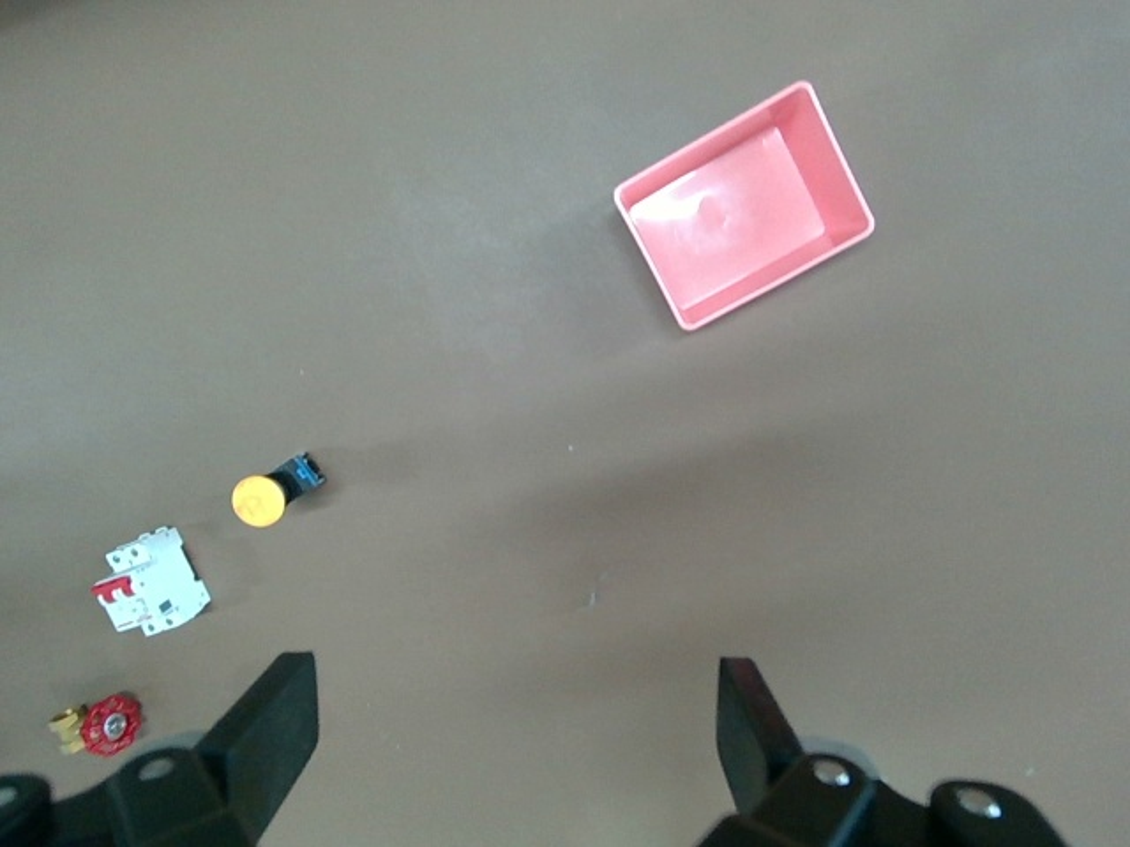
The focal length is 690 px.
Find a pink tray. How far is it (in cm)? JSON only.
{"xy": [760, 202], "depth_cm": 51.5}
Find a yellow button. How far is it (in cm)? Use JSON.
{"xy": [256, 498], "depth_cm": 47.4}
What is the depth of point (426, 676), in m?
0.607
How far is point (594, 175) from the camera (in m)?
0.521
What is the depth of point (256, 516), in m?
0.478
